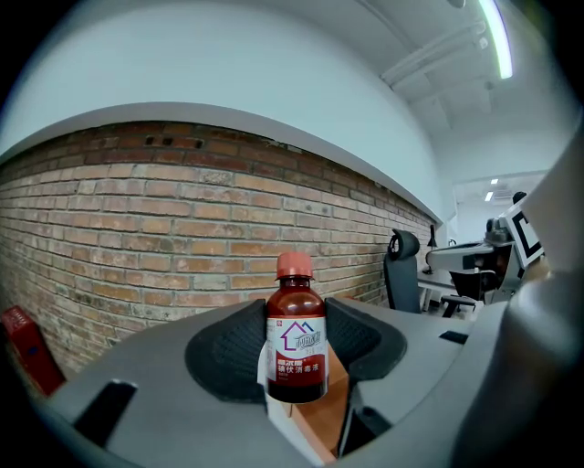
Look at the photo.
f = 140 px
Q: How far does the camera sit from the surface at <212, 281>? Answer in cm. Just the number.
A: 38.9
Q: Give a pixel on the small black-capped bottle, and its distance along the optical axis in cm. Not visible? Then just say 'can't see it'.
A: can't see it
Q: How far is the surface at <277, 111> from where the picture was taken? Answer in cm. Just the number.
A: 32.7
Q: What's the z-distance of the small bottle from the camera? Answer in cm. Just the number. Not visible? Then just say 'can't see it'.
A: 7.6
